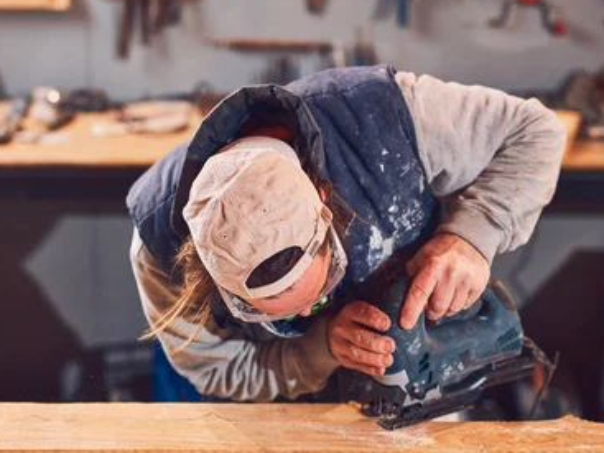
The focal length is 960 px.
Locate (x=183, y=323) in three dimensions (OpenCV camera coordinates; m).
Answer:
(-0.22, 0.18, 1.78)

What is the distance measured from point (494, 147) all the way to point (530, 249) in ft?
6.54

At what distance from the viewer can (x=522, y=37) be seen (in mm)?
3562

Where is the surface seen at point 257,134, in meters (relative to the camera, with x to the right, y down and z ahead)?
(-0.07, -0.15, 1.60)

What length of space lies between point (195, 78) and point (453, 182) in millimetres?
1859

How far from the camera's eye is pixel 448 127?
1824 mm

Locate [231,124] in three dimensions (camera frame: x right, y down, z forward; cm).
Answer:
(-11, -16, 153)

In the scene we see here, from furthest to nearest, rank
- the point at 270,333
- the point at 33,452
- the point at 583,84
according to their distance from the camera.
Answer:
the point at 583,84 > the point at 270,333 > the point at 33,452

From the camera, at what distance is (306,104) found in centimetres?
166

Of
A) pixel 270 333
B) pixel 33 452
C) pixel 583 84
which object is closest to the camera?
pixel 33 452

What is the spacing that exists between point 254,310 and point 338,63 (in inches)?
82.5

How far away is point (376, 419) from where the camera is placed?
5.37 ft

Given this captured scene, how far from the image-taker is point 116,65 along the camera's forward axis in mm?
3544

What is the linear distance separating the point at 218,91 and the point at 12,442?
2215 mm

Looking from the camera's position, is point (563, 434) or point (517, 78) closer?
point (563, 434)

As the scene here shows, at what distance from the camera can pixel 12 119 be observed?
3185 millimetres

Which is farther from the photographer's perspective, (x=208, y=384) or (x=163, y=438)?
(x=208, y=384)

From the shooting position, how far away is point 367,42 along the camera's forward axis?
3.54 m

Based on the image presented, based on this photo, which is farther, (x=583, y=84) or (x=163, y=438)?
(x=583, y=84)

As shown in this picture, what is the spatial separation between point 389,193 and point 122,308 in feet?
7.08

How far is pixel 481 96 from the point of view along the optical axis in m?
1.85

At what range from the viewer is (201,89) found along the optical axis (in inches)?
141

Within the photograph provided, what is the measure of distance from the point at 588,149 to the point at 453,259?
1.59 meters
